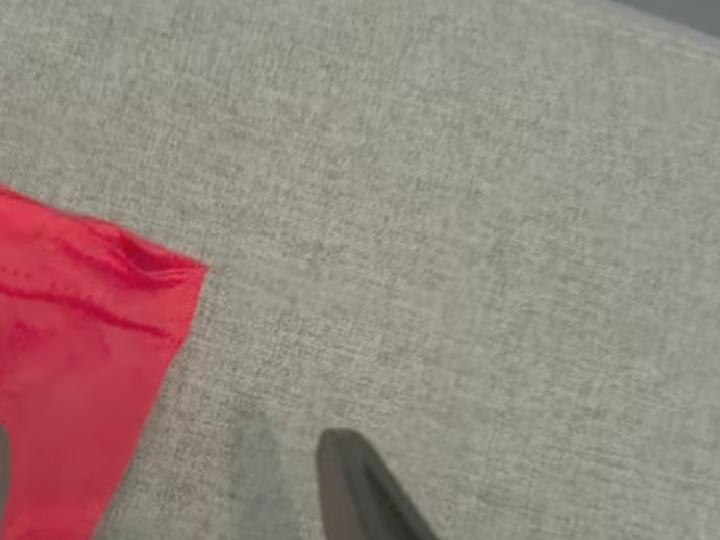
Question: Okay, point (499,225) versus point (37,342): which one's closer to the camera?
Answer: point (37,342)

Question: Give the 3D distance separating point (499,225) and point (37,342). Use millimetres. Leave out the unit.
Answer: 103

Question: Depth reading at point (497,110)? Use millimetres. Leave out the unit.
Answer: 194

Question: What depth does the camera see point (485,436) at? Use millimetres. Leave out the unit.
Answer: 175

